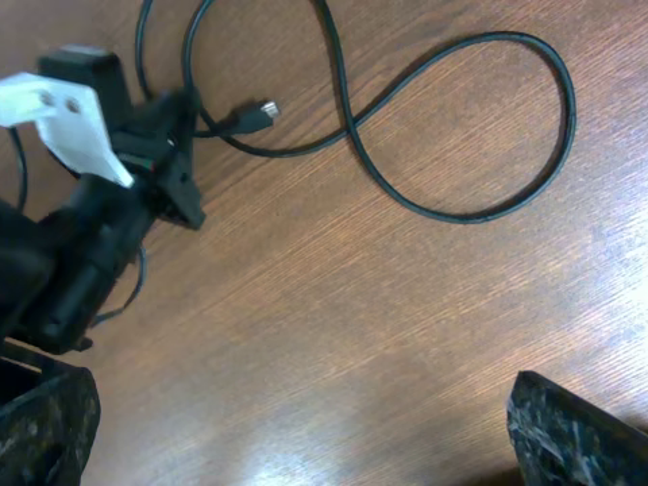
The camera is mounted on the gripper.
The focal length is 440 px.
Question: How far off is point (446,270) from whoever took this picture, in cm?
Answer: 33.3

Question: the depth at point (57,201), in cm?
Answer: 41.8

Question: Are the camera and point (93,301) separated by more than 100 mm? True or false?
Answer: True.

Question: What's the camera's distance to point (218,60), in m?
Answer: 0.353

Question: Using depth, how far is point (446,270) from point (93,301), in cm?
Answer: 24.2

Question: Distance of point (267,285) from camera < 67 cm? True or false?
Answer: True.

